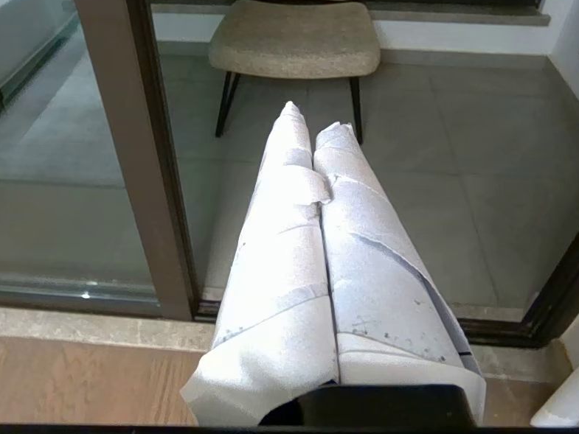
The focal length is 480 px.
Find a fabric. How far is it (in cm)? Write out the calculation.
Pixel: (277, 40)
Opposite edges: (213, 38), (378, 41)
Span in pixels = sqrt((378 - 213)^2 + (41 - 38)^2) = 165 px
True span ≈ 62.2 cm
Depth = focal length * true span / span in pixels = 480 * 62.2 / 165 = 180.9 cm
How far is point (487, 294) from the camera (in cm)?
141.2
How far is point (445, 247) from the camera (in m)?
1.538
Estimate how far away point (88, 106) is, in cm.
88.0
